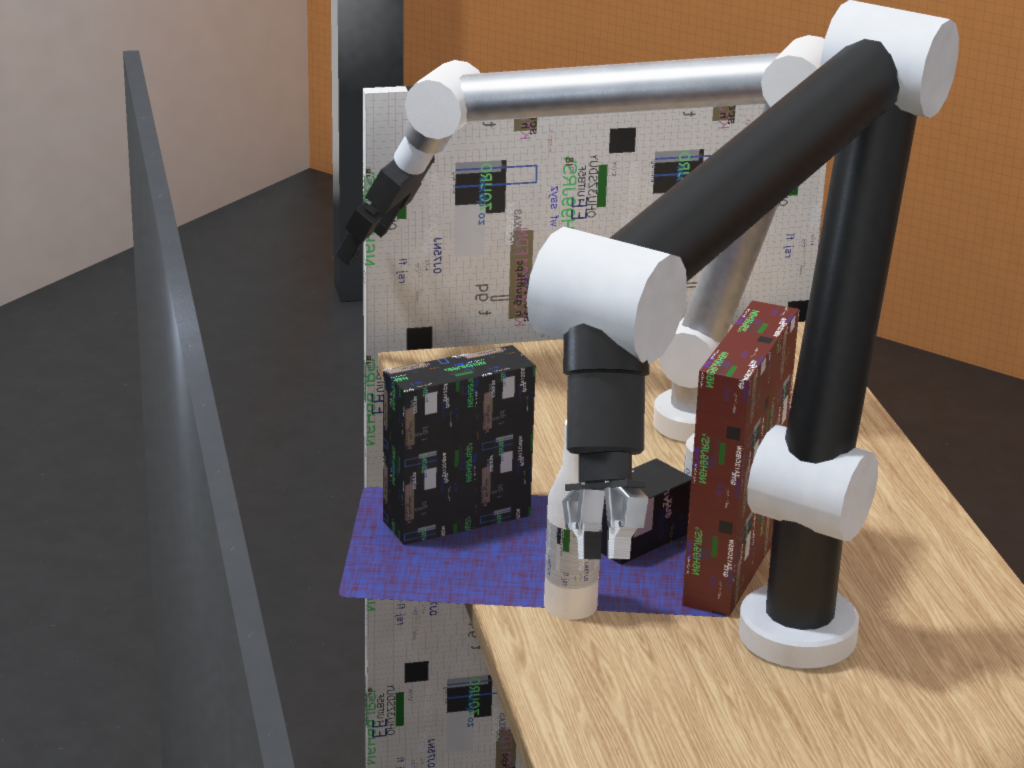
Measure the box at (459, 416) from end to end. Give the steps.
Actual size ≈ 21.2 cm
Endpoints: (459, 355), (459, 531)
Size in the image = 531 - 355 = 176 px
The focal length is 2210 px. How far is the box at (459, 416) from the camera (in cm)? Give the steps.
Distance from the camera = focal length * actual size / size in the image = 2210 * 21.2 / 176 = 266.2 cm
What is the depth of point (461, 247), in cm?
304.6
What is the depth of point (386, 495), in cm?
260.8
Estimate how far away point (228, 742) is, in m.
1.806
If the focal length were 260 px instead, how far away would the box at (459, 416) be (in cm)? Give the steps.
Distance from the camera = focal length * actual size / size in the image = 260 * 21.2 / 176 = 31.3 cm
